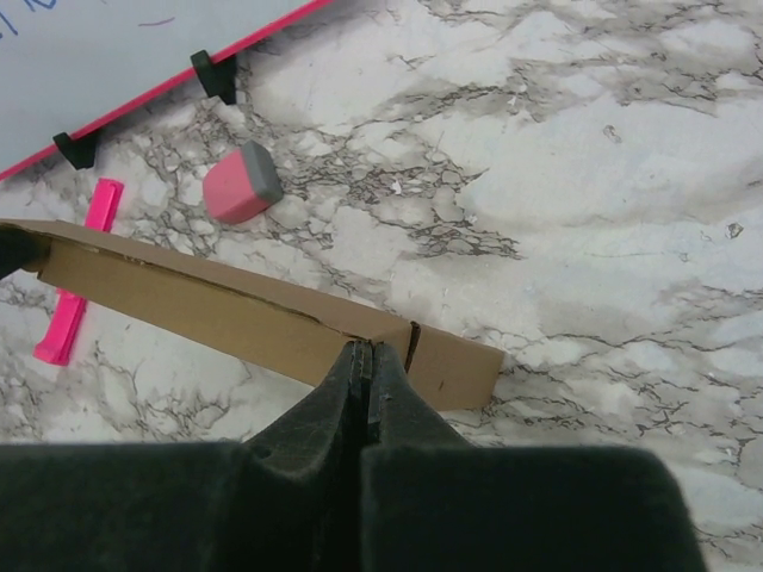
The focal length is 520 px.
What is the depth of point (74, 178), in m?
0.46
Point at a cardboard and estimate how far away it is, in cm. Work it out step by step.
Pixel: (279, 324)
Endpoints: (227, 353), (251, 273)
Apparent size = sqrt((251 - 227)^2 + (353 - 273)^2) = 84 px
Actual size ≈ 3.3 cm
Depth = focal length * actual size / apparent size = 520 * 3.3 / 84 = 20.4 cm
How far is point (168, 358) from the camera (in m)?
0.38
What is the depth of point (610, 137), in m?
0.28
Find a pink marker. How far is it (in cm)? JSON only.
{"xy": [54, 346], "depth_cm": 41.4}
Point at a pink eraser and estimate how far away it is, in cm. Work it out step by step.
Pixel: (243, 191)
Endpoints: (206, 206), (273, 165)
Apparent size = sqrt((273 - 206)^2 + (206 - 165)^2) = 79 px
Actual size ≈ 5.6 cm
Depth = focal length * actual size / apparent size = 520 * 5.6 / 79 = 36.9 cm
